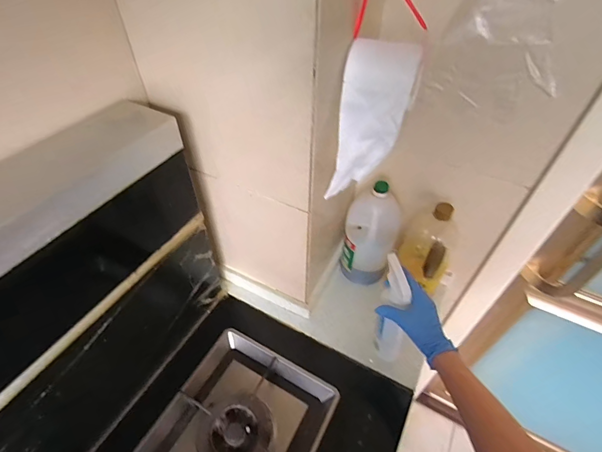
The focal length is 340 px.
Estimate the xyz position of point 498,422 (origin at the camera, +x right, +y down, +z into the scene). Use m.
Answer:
(0.262, 0.261, 0.449)

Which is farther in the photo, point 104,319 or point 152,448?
point 152,448

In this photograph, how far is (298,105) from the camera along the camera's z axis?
0.452 metres

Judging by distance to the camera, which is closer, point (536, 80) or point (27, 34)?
point (27, 34)

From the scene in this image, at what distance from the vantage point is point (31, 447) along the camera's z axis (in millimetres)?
514

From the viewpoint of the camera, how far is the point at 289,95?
0.453m

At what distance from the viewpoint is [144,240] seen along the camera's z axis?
39.10 inches

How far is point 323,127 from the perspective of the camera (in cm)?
51.1

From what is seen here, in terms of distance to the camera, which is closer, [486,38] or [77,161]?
[77,161]

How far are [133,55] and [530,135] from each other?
68.3 cm

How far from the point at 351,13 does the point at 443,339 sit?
1.699 feet

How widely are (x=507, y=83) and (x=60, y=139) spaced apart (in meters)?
0.676

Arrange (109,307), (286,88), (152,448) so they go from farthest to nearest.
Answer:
1. (152,448)
2. (109,307)
3. (286,88)

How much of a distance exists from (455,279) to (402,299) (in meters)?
0.378

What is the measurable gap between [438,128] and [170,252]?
1.877 feet

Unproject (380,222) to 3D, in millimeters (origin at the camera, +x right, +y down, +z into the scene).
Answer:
(169, -7, 717)

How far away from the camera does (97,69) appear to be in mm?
522

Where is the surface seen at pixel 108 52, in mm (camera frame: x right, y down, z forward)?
(-295, -266, 518)

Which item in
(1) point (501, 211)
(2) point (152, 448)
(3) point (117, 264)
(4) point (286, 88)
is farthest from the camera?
(3) point (117, 264)

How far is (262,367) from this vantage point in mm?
757

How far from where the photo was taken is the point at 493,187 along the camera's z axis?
70.1 centimetres

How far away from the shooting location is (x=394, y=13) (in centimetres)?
54.9

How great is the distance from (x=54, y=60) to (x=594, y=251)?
104.7cm
